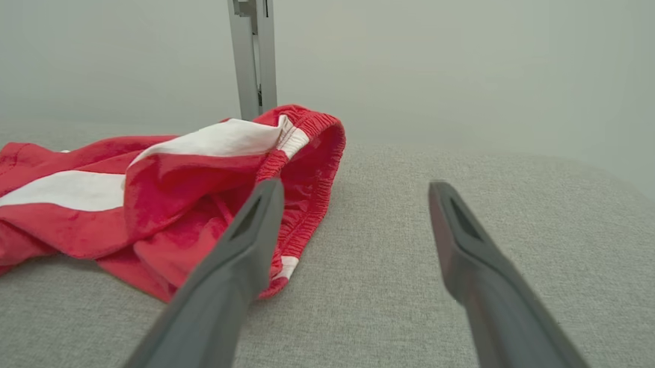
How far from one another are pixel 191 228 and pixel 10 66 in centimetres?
80.6

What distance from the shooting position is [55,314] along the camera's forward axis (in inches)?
9.21

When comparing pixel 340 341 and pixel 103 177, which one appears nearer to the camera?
pixel 340 341

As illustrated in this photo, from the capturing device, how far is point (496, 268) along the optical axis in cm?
7.5

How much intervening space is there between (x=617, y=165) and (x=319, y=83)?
26.14 inches

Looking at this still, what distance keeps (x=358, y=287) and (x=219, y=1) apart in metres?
0.615

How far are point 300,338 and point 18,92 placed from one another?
2.989 feet

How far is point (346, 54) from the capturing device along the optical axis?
69.2 cm

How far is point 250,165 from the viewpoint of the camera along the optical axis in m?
0.258

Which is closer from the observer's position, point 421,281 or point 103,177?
point 421,281

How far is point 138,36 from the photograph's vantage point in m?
0.708

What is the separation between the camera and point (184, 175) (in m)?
0.256

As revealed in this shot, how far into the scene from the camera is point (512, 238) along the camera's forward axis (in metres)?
0.305

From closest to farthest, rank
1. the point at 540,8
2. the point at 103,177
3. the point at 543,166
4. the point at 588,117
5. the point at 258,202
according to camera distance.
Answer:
the point at 258,202 < the point at 103,177 < the point at 543,166 < the point at 540,8 < the point at 588,117

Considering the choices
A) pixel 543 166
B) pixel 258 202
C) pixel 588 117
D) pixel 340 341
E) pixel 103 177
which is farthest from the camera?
pixel 588 117

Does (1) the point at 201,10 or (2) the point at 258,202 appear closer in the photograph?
(2) the point at 258,202

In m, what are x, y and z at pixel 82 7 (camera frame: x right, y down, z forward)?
(-0.466, -0.337, 0.686)

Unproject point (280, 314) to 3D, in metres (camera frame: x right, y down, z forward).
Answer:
(-0.029, 0.082, 0.238)

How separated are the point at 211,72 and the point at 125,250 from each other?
1.833ft

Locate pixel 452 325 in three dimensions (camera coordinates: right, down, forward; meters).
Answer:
(0.079, 0.089, 0.235)

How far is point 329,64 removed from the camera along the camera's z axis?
0.706 meters

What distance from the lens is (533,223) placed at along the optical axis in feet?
1.067
